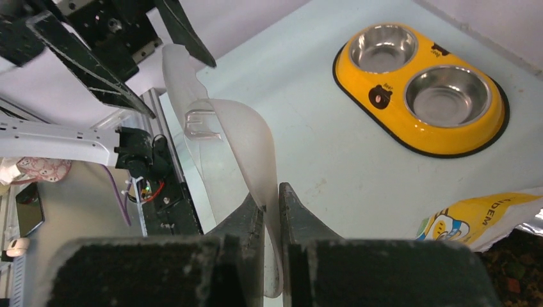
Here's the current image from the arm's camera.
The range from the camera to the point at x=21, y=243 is 70.3 cm.
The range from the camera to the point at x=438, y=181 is 47.9 cm.
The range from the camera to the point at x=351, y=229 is 48.8 cm.
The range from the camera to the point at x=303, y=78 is 67.8 cm.
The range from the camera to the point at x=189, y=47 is 32.0 cm.
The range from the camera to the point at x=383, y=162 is 52.4 cm.
